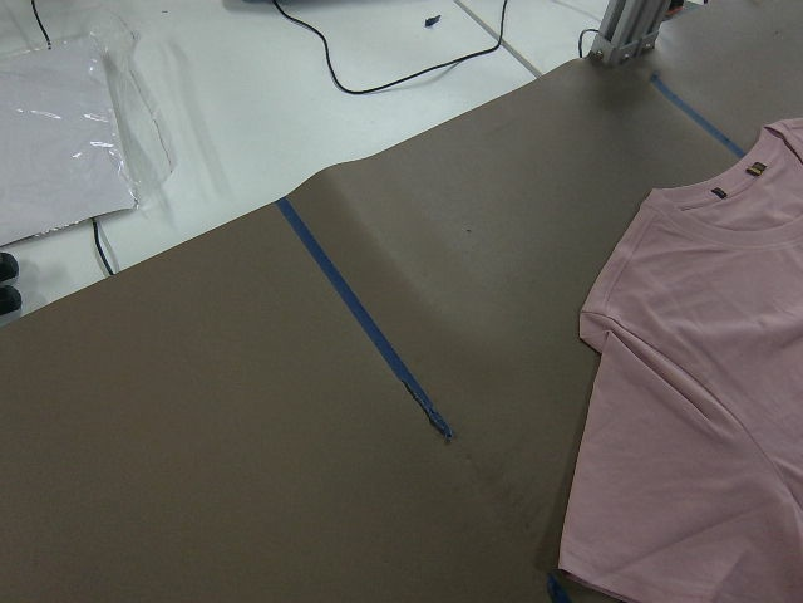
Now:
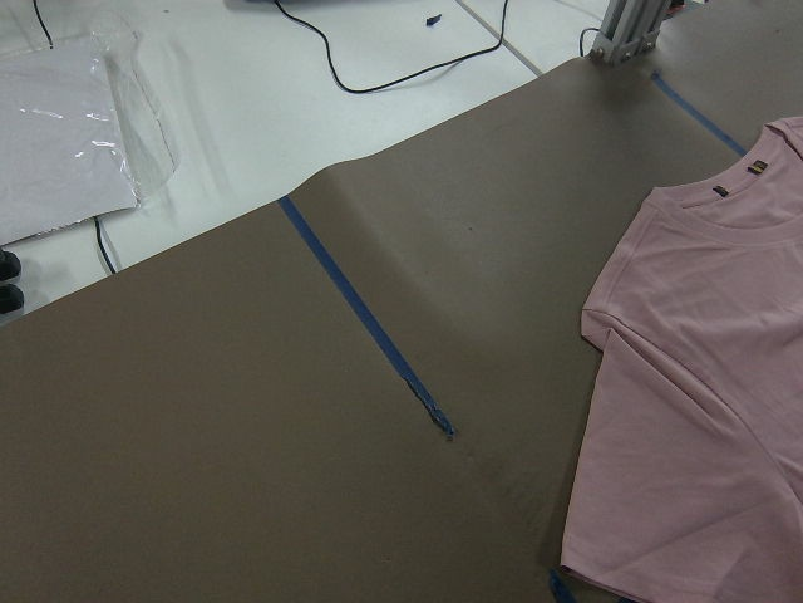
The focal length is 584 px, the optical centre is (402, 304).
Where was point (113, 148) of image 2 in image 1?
[111, 149]
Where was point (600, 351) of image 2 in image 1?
[598, 353]
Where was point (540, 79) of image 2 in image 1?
[539, 80]
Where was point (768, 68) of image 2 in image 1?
[767, 70]
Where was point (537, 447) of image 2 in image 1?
[535, 450]
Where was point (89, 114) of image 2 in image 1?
[87, 115]
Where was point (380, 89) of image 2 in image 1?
[379, 90]
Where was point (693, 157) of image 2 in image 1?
[692, 159]
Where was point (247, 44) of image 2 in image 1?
[246, 45]
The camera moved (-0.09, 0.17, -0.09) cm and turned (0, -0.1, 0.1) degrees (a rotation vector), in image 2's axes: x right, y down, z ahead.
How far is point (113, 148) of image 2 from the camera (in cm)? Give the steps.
In image 1: (111, 149)
Lens distortion: small
Corrected for the turn = (111, 149) rotated by (0, 0.1, -0.1) degrees = (112, 150)
Parallax in y = 150 - 148 = 2 px, too small to triangulate
Estimated depth: about 66.3 cm
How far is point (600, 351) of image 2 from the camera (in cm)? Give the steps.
In image 1: (598, 353)
Lens distortion: small
Corrected for the turn = (598, 353) rotated by (0, 0.1, -0.1) degrees = (599, 353)
Parallax in y = 353 - 351 = 2 px, too small to triangulate
Estimated depth: about 44.7 cm
